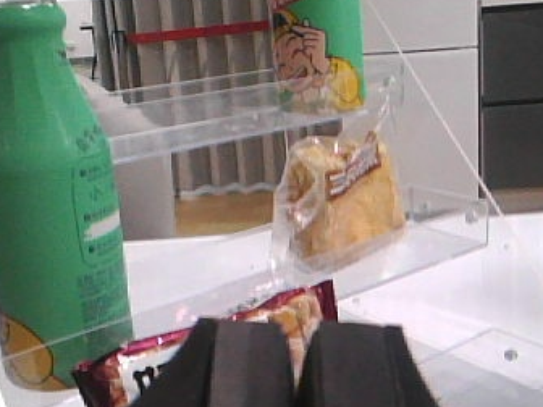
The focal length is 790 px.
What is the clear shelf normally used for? Holding or displaying items
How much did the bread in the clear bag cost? I can't tell the bread's price from the photo.
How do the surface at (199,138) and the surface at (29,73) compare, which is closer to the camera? the surface at (29,73)
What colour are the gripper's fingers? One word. Black
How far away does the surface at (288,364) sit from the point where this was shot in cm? approximately 11cm
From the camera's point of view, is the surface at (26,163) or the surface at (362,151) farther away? the surface at (362,151)
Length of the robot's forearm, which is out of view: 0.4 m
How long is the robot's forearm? The robot's forearm is 0.4 m long.
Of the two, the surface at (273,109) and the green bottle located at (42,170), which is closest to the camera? the green bottle located at (42,170)
